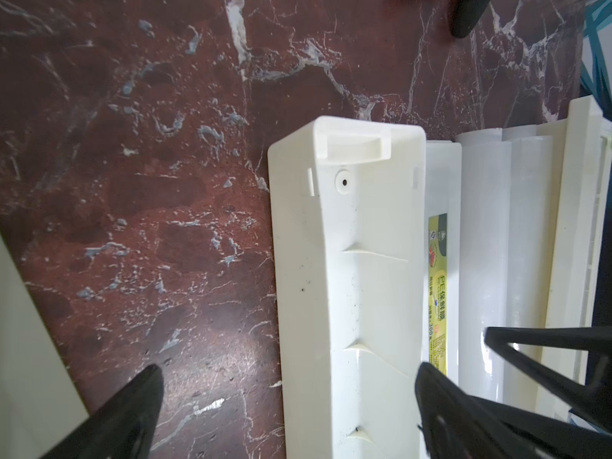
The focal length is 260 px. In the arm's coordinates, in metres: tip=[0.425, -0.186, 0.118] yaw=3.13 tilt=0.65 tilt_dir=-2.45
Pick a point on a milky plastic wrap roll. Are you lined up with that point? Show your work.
Milky plastic wrap roll: pixel (532, 155)
Where the gripper would land, going straight down: (218, 298)
Gap right in the picture: about 0.326 m
Gap up in the picture: about 0.110 m
Picture right, in the arm's axes = (cos(yaw), sin(yaw)) = (cos(3.13), sin(3.13)) = (-1.000, 0.012)
Picture up, in the arm's axes = (-sin(yaw), cos(yaw)) = (-0.012, -1.000)
Move = gap right * picture right + gap up * picture up = 0.326 * (-1.000, 0.012) + 0.110 * (-0.012, -1.000) = (-0.327, -0.106) m
New position = tip + move = (0.425, -0.186) + (-0.327, -0.106) = (0.098, -0.292) m
Length of the move = sqrt((-0.327)^2 + (-0.106)^2) = 0.344 m
Lined up (within 0.02 m)? 0.344 >= 0.02, so no
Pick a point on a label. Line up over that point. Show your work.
Label: pixel (438, 222)
Where the gripper would land, going straight down: (218, 298)
Gap right in the picture: about 0.195 m
Gap up in the picture: about 0.045 m
Picture right, in the arm's axes = (cos(yaw), sin(yaw)) = (cos(3.13), sin(3.13)) = (-1.000, 0.012)
Picture up, in the arm's axes = (-sin(yaw), cos(yaw)) = (-0.012, -1.000)
Move = gap right * picture right + gap up * picture up = 0.195 * (-1.000, 0.012) + 0.045 * (-0.012, -1.000) = (-0.196, -0.043) m
New position = tip + move = (0.425, -0.186) + (-0.196, -0.043) = (0.229, -0.229) m
Length of the move = sqrt((-0.196)^2 + (-0.043)^2) = 0.201 m
Lined up before the move (within 0.02 m)? 0.201 >= 0.02, so no
